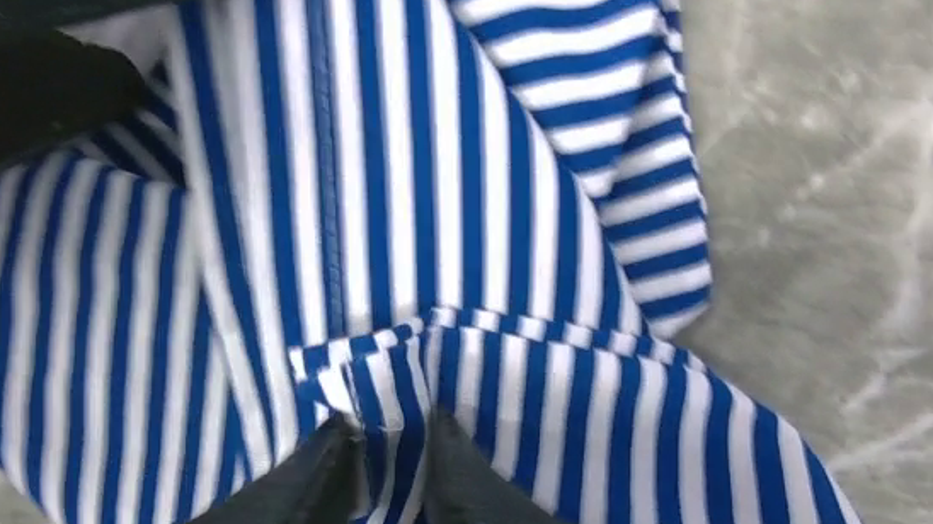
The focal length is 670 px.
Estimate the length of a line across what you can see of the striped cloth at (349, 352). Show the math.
Physical span ≈ 18.1 cm
Opposite edges: (48, 515), (694, 166)
Apparent span = sqrt((694 - 48)^2 + (515 - 166)^2) = 734 px
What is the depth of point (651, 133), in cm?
15.2
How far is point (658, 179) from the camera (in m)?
0.155
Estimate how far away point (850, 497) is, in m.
0.167
